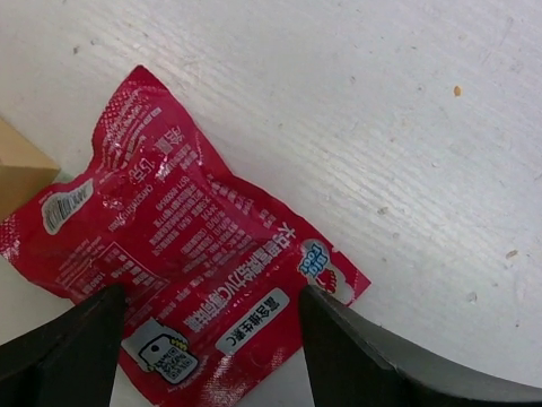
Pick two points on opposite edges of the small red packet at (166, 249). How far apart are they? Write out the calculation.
Actual size ≈ 9.1 cm
Endpoints: (87, 170), (281, 364)
Size in the image = sqrt((281 - 87)^2 + (364 - 170)^2) = 274 px
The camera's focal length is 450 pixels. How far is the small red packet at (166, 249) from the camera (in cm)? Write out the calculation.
Distance from the camera = focal length * actual size / size in the image = 450 * 9.1 / 274 = 14.9 cm
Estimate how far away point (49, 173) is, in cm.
15.2
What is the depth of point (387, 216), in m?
0.149
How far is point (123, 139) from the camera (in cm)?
14.1
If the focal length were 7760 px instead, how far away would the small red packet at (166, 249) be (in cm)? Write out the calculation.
Distance from the camera = focal length * actual size / size in the image = 7760 * 9.1 / 274 = 257.7 cm
